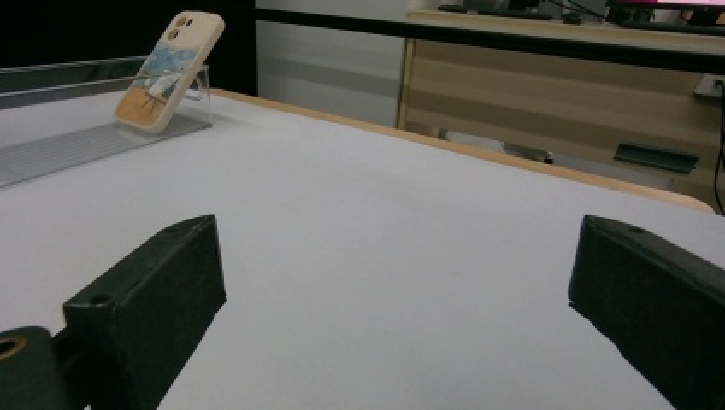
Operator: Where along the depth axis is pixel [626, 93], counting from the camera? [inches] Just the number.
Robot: 46.7
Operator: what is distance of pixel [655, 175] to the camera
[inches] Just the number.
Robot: 49.1
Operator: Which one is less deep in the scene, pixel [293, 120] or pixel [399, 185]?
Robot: pixel [399, 185]
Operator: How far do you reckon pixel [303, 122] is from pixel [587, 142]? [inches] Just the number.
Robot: 46.9
